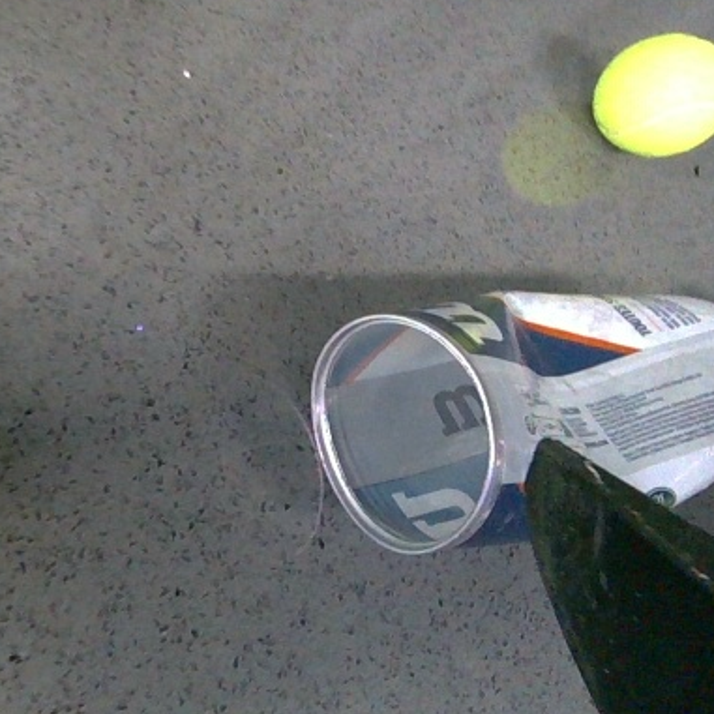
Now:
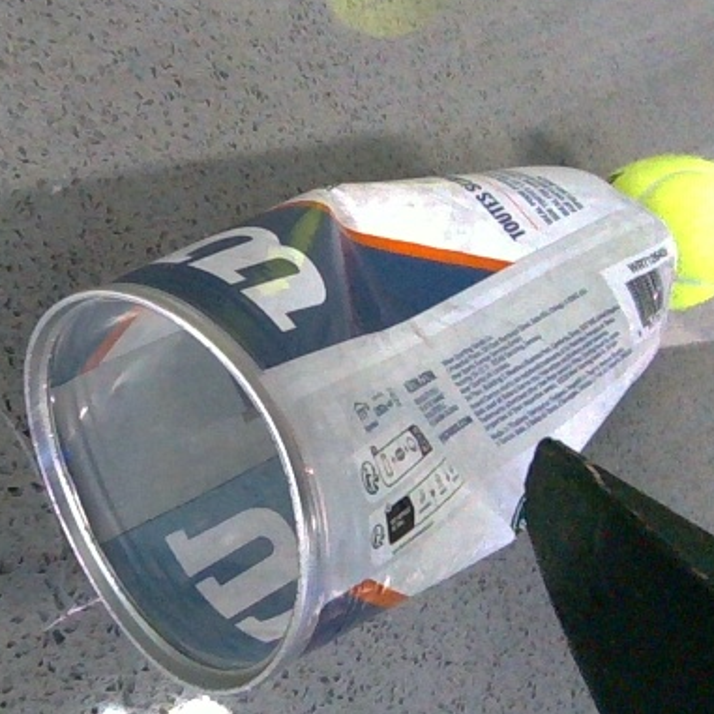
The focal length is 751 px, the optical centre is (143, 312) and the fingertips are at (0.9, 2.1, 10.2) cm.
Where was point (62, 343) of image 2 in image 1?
[338, 358]
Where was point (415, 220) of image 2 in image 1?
[566, 317]
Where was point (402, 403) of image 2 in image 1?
[555, 420]
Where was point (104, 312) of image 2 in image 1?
[370, 337]
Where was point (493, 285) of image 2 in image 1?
[626, 363]
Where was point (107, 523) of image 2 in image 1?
[354, 479]
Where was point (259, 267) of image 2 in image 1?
[464, 316]
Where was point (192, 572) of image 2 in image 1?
[409, 515]
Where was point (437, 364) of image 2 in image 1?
[582, 405]
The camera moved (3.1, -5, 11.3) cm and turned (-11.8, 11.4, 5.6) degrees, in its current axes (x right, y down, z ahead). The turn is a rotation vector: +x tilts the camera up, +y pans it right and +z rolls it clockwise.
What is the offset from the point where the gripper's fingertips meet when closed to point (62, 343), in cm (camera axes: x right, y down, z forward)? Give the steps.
Same point in image 1: (338, 358)
Lens distortion: small
Without the rotation = (338, 358) rotated by (11.8, -11.4, -5.6) degrees = (181, 191)
Disparity in y = 191 - 343 = -152 px
Pixels from centre = 191 - 312 = -121 px
Depth = (focal length * move down - pixels from centre * move ahead) / disparity = (751 * (-5) - (-121) * 11.3) / (-152) = (-3755 - (-1367.3)) / (-152) = -2387.7 / (-152) = 15.7 cm
Right of the camera = (x - centre x) * depth / focal length = (62 - 143) * 15.7 / 751 = -1.7 cm
Down from the camera = (y - centre y) * depth / focal length = (343 - 312) * 15.7 / 751 = 0.6 cm
Offset = (right, down, depth) - fingertips = (-1.7, 0.6, 15.7) - (0.9, 2.1, 10.2) = (-2.6, -1.5, 5.5) cm
Is that point where the fingertips would close? no
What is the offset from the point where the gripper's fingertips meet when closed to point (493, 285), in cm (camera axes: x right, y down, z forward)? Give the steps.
Same point in image 1: (626, 363)
Lens distortion: small
Without the rotation = (626, 363) rotated by (11.8, -11.4, -5.6) degrees = (436, 173)
Disparity in y = 173 - 285 = -112 px
Pixels from centre = 173 - 312 = -139 px
Depth = (focal length * move down - pixels from centre * move ahead) / disparity = (751 * (-5) - (-139) * 11.3) / (-112) = (-3755 - (-1570.7)) / (-112) = -2184.3 / (-112) = 19.5 cm
Right of the camera = (x - centre x) * depth / focal length = (493 - 143) * 19.5 / 751 = 9.1 cm
Down from the camera = (y - centre y) * depth / focal length = (285 - 312) * 19.5 / 751 = -0.7 cm
Offset = (right, down, depth) - fingertips = (9.1, -0.7, 19.5) - (0.9, 2.1, 10.2) = (8.2, -2.8, 9.3) cm
Is that point where the fingertips would close? no
